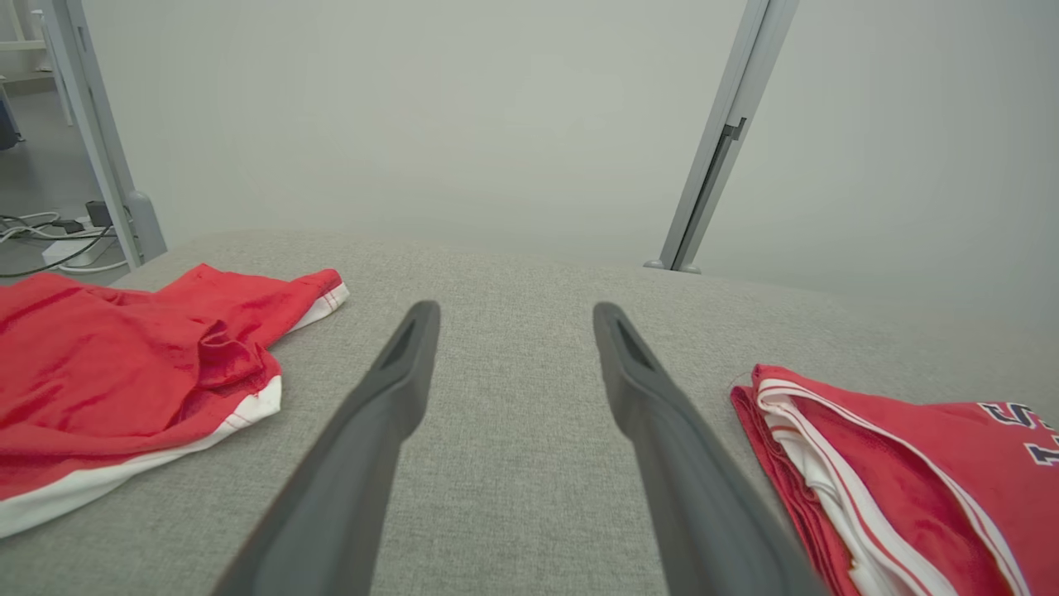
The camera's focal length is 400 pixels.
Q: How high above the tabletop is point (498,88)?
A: about 12.3 cm
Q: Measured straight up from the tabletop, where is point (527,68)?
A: about 15.6 cm
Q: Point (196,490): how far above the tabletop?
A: about 0.0 cm
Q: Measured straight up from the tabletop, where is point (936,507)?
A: about 2.4 cm
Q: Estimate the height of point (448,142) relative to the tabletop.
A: about 3.6 cm
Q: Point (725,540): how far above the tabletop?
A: about 13.4 cm
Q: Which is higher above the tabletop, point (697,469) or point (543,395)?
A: point (697,469)
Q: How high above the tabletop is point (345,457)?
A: about 12.8 cm
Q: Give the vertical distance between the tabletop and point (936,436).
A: about 3.6 cm
